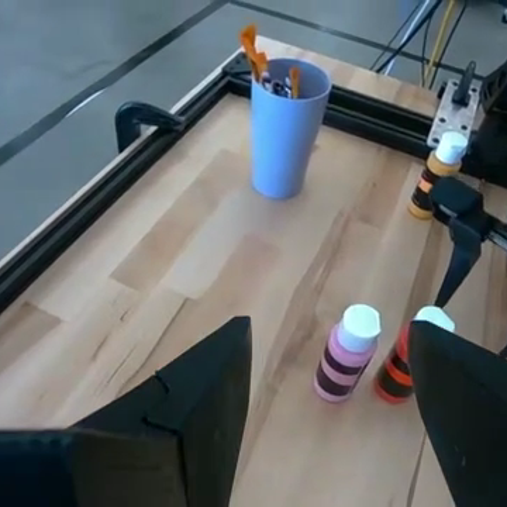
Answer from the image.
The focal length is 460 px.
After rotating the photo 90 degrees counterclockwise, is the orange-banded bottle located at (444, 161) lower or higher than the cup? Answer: Higher
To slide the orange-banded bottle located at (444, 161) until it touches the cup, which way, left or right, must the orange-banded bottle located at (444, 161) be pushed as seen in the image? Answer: Left
